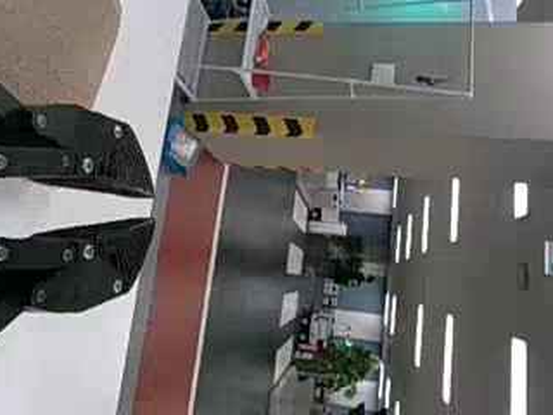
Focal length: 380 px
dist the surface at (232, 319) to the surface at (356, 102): 2.6 metres
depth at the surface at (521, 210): 3.6 metres
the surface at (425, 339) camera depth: 7.4 metres
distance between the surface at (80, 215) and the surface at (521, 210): 4.1 metres
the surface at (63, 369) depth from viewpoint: 0.4 metres
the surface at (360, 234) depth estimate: 13.4 metres
